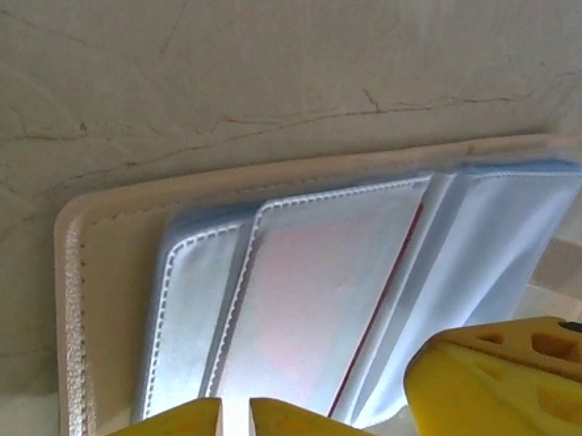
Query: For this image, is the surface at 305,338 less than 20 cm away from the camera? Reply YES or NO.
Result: YES.
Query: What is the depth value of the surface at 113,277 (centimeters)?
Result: 8.3 cm.
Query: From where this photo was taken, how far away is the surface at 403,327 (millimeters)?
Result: 165 mm.
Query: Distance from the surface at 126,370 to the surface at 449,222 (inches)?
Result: 3.8 in.
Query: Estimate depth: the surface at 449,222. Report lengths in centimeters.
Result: 14.9 cm.
